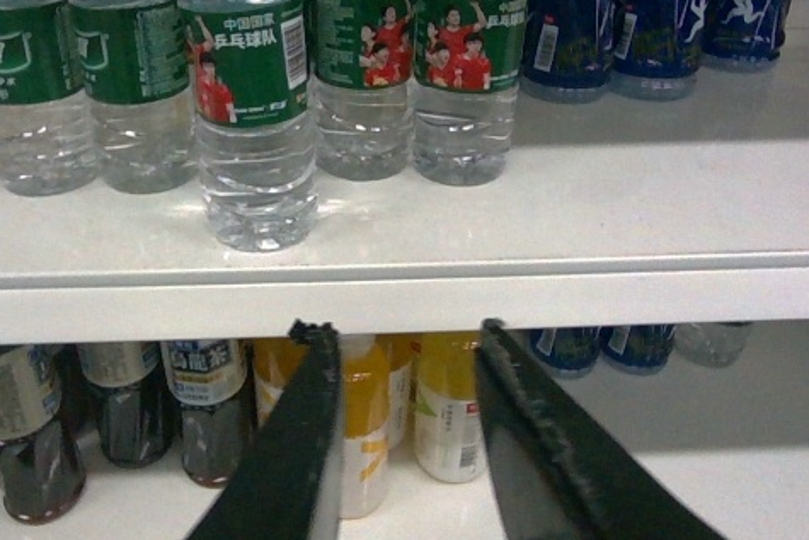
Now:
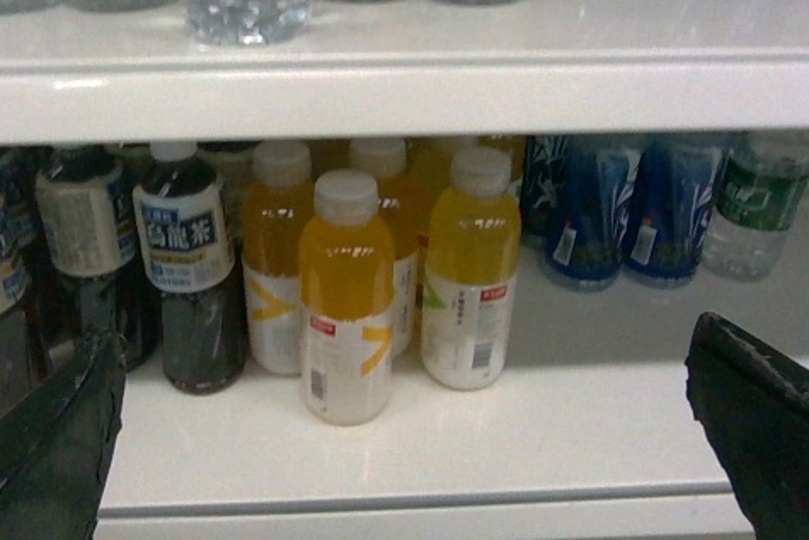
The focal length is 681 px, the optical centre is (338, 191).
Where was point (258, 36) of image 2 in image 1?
[273, 242]
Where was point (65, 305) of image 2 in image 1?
[92, 403]
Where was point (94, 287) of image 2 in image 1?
[121, 395]
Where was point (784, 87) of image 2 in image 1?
[715, 289]
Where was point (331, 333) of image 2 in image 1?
hidden
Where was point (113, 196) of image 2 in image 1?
hidden
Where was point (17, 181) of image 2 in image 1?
hidden
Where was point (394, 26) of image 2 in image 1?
[388, 219]
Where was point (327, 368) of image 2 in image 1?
hidden
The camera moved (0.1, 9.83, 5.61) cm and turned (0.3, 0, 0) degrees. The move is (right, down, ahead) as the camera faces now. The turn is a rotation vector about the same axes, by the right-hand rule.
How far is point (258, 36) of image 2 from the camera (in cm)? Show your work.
In image 1: (273, 242)
Lens distortion: small
Without the rotation = (273, 242) rotated by (-0.3, 0, 0) degrees = (273, 246)
Parallax in y = 246 - 36 = 210 px
Pixels from centre = 246 - 191 = 55 px
Depth = (focal length × move down - pixels from centre × move ahead) / parallax = (681 × 9.83 - 55 × 5.61) / 210 = (6694.23 - 308.55) / 210 = 6385.68 / 210 = 30.4 cm
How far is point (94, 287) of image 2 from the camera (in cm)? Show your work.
In image 1: (121, 395)
Lens distortion: small
Without the rotation = (121, 395) rotated by (-0.3, 0, 0) degrees = (121, 399)
Parallax in y = 399 - 287 = 112 px
Pixels from centre = 399 - 191 = 208 px
Depth = (focal length × move down - pixels from centre × move ahead) / parallax = (681 × 9.83 - 208 × 5.61) / 112 = (6694.23 - 1166.88) / 112 = 5527.35 / 112 = 49.4 cm
